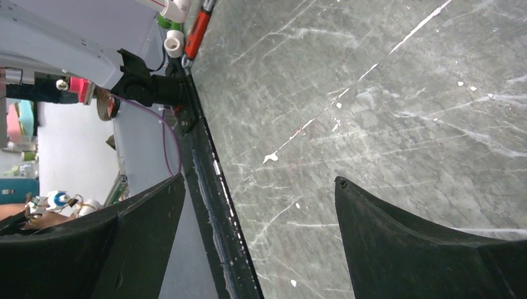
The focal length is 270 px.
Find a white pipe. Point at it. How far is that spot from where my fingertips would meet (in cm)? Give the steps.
Where the fingertips would meet: pixel (257, 182), depth ≈ 14.9 cm
White pipe: pixel (173, 43), depth ≈ 59.6 cm
Ahead = object depth - fingertip depth = 59.6 - 14.9 = 44.7 cm
Right of the fingertips ≈ -20.6 cm
Down from the fingertips ≈ -25.0 cm
Straight-line distance = √(ahead² + right² + down²) = √(44.7² + (-20.6)² + (-25.0)²) = 55.2 cm
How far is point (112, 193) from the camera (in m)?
0.961
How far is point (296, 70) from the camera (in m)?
0.372
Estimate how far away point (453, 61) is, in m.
0.239
